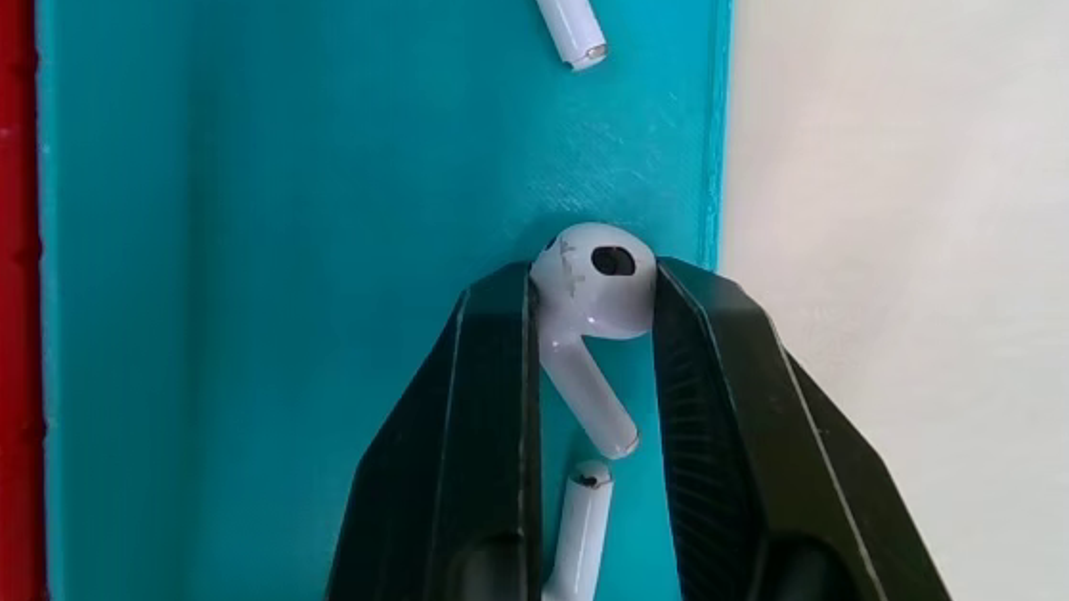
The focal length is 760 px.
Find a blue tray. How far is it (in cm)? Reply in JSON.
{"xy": [287, 138], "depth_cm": 10.9}
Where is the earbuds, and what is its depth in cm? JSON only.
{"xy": [589, 293], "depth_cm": 9.4}
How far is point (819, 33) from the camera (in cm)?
12.1
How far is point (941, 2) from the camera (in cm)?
12.5
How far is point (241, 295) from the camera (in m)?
0.108
